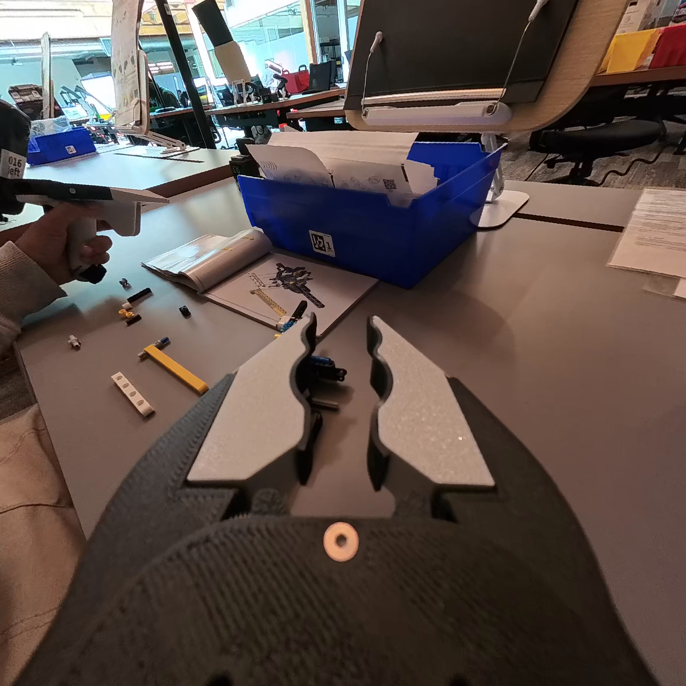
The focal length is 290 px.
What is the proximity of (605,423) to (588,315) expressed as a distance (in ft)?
0.40

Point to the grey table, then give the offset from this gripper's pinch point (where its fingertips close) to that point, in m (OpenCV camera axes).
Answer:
(520, 371), offset (0.140, 0.037, 0.076)

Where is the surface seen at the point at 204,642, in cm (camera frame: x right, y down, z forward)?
(-1.9, 4.1, 4.0)

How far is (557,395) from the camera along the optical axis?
0.21 metres

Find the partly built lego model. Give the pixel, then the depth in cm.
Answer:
(323, 371), 23.0 cm

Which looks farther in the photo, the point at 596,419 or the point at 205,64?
the point at 205,64

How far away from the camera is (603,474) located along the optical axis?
0.552ft

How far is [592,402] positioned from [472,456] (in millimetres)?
197

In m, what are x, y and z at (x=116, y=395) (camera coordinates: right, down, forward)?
(-0.204, 0.047, 0.259)

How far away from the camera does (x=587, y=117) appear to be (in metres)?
1.34

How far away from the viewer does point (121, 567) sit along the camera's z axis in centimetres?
5.0

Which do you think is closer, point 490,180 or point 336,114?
point 490,180

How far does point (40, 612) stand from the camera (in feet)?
0.56

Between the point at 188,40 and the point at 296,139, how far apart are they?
713.6 centimetres

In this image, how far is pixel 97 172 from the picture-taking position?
1052mm

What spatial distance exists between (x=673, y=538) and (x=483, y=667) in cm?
18.9

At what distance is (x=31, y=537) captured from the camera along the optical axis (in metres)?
0.20

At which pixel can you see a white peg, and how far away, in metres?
[74,341], 0.318 metres

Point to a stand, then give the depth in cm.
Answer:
[436,115], 35.2 cm

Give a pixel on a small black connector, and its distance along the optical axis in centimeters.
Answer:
[184,311], 33.8 centimeters

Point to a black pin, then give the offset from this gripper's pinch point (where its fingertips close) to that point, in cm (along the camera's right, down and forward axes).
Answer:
(139, 296), offset (-27.1, -4.8, 23.1)

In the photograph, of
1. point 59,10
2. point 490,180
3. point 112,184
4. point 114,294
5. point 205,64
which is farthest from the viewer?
point 205,64

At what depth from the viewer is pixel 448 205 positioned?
0.30m
